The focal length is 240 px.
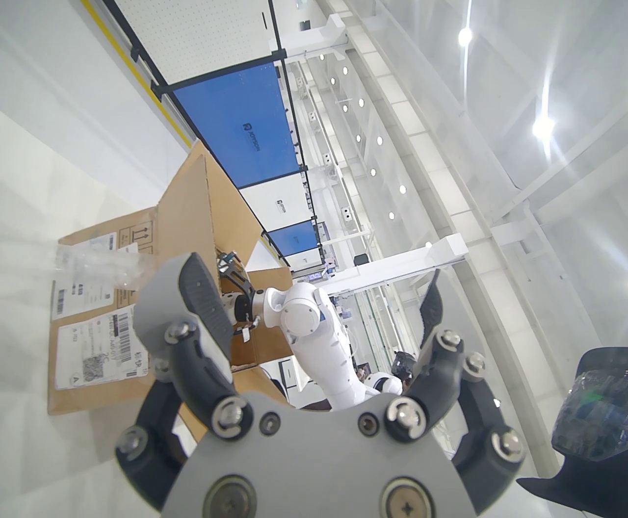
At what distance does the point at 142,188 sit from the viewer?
1467mm

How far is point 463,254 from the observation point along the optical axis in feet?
15.106

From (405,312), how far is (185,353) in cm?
726.7

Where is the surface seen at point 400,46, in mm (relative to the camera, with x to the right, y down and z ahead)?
(1931, -5199, 5447)

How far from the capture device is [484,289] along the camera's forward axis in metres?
4.404

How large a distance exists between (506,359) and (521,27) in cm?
574.5

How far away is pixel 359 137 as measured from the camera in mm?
7690

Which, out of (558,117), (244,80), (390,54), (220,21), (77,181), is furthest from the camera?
(390,54)

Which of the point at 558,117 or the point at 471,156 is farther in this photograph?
the point at 471,156

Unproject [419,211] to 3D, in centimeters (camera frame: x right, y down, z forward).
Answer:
(251.3, -121.5, 595.9)

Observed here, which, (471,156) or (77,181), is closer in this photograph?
(77,181)

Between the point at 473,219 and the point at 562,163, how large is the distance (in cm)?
176.0

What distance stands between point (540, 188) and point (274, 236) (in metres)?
4.725

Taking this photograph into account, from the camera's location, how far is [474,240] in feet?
15.353

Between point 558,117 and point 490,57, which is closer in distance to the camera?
point 558,117

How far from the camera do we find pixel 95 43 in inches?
49.91

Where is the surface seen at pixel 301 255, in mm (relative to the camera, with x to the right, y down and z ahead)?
(-426, -82, 5499)

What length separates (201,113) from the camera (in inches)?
86.27

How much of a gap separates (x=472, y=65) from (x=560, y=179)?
8.635ft

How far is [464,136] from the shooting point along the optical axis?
4.644 m

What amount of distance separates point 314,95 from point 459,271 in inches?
285.14

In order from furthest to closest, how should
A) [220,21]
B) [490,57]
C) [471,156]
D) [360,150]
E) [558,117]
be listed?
[360,150] → [471,156] → [490,57] → [558,117] → [220,21]

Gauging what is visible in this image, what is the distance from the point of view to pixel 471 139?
4.531 metres
